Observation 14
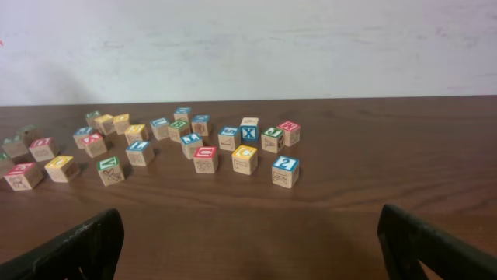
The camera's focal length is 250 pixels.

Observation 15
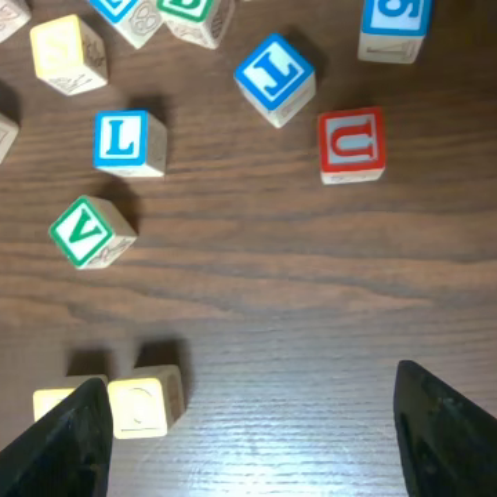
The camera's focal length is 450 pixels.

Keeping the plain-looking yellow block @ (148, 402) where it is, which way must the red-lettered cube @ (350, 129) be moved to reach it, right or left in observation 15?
left
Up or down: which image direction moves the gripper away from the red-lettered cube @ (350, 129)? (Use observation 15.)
down
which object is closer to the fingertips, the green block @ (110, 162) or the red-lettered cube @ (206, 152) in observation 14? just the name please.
the red-lettered cube
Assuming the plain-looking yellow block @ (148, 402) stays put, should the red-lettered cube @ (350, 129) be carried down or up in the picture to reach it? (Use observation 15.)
down
